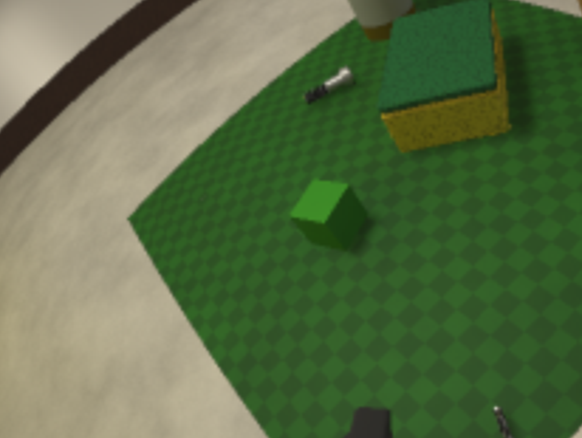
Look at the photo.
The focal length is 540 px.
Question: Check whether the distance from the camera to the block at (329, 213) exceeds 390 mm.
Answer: No

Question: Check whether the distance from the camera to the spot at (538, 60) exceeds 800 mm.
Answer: No

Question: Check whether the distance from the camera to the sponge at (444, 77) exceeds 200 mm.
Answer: Yes

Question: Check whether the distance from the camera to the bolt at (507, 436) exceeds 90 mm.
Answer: Yes

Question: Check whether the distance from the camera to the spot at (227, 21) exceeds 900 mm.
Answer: No

